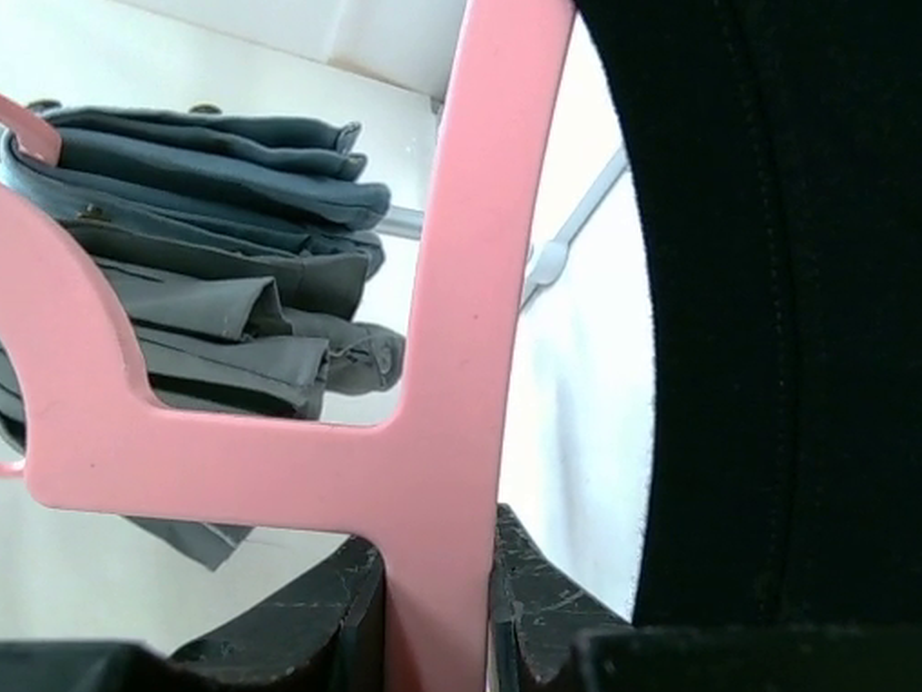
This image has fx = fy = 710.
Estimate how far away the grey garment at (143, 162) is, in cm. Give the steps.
Real span ≈ 18.7 cm
Edge pixels: (5, 138), (387, 205)
Span in the image = √((387 - 5)² + (205 - 138)²) = 388 px
Distance from the camera = focal length · real span / span in the image = 710 · 18.7 / 388 = 34.2 cm
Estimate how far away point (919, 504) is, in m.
0.12
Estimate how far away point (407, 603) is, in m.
0.10
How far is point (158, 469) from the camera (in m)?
0.10
